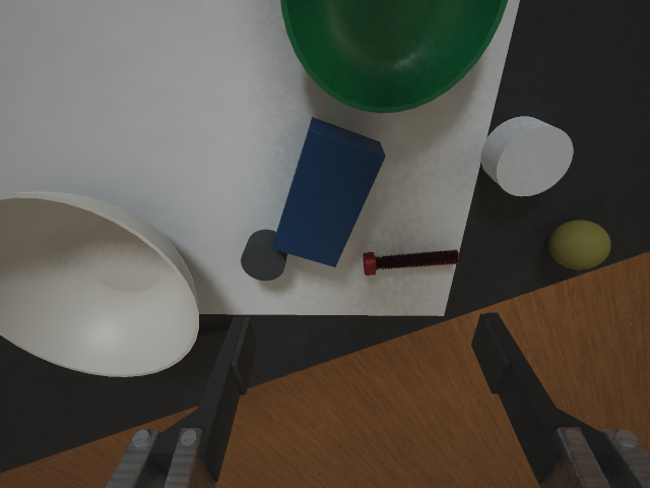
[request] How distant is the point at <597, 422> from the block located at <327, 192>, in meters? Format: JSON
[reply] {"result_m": 2.625}
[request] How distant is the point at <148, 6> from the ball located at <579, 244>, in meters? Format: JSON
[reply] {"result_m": 0.311}
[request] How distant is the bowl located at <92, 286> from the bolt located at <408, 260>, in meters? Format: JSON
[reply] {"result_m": 0.276}
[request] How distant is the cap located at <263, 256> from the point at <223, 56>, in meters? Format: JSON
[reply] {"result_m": 0.134}
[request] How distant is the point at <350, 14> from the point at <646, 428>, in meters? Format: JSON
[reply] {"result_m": 2.903}
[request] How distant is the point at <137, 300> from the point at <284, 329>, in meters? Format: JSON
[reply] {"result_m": 0.138}
